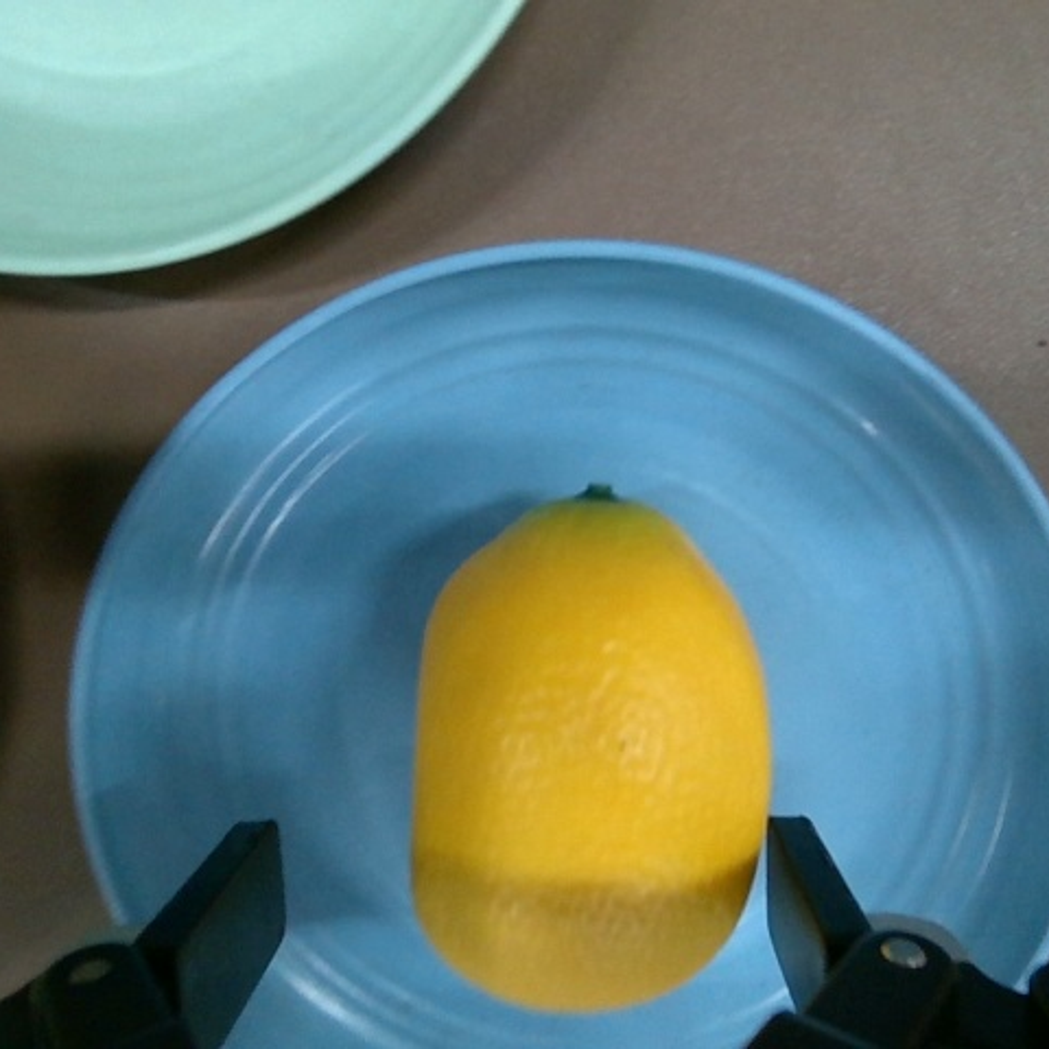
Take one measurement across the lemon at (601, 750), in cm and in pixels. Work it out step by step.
True span ≈ 5.5 cm
Endpoints: (417, 744), (770, 756)
Span in the image = √((770 - 417)² + (756 - 744)²) = 353 px
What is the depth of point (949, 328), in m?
0.168
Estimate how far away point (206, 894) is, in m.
0.123
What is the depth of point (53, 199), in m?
0.149
